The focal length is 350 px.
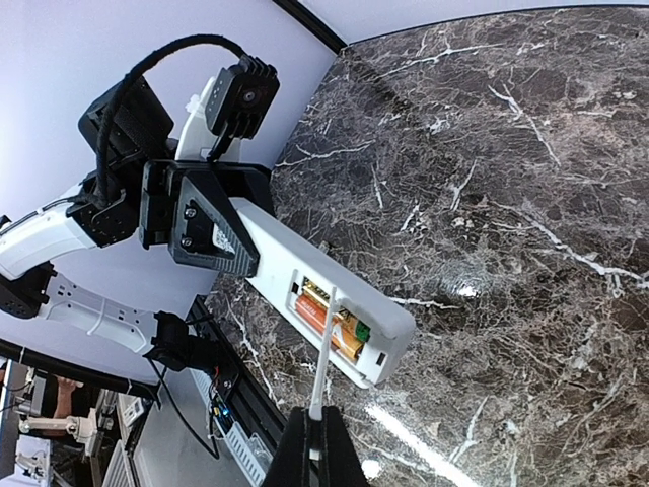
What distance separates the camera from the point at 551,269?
0.893 feet

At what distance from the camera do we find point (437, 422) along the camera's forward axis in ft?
0.969

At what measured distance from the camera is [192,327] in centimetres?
74.2

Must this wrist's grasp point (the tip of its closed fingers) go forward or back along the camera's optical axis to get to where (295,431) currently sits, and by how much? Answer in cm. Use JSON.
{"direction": "back", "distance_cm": 1.7}

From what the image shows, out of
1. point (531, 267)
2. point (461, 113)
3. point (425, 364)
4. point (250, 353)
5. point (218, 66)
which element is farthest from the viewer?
point (218, 66)

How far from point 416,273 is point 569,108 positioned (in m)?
0.270

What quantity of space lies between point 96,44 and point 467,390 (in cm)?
83.4

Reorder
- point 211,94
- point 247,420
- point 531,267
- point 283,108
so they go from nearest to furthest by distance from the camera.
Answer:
point 211,94, point 531,267, point 247,420, point 283,108

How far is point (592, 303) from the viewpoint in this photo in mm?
231

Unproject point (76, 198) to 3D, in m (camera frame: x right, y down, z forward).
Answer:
(-0.243, -0.047, 0.295)

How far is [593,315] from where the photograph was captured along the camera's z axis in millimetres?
227

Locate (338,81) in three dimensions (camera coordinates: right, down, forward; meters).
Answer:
(0.051, -0.358, 0.708)

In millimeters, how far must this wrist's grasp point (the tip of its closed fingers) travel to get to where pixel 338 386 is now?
334

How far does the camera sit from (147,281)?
72.2 centimetres

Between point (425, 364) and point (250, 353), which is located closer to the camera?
point (425, 364)

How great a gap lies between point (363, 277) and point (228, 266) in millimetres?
269

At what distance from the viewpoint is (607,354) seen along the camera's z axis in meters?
0.206

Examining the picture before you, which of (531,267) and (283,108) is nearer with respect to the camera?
(531,267)

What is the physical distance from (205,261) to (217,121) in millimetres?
90

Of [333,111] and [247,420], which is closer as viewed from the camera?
[247,420]

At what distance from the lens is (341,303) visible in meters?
0.145

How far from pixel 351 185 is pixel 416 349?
282 millimetres

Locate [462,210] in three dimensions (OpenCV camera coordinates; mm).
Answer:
(169, -39, 371)

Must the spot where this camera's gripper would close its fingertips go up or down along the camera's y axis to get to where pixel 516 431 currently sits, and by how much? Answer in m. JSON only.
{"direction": "down", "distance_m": 0.111}

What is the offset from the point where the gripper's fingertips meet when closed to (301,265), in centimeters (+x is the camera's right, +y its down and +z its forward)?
(-0.7, -4.2, 6.9)

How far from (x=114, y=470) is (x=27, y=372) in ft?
1.546

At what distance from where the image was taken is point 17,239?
11.87 inches
